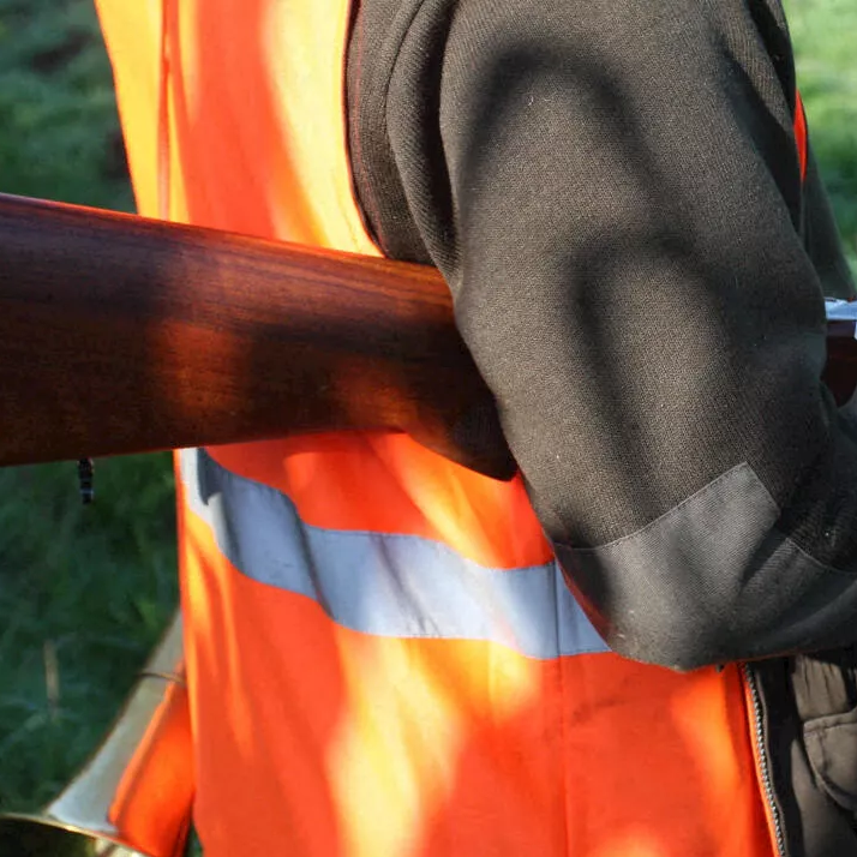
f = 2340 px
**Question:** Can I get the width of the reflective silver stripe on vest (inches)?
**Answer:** 1.6

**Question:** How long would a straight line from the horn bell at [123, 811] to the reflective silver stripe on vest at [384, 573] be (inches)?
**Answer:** 15.6

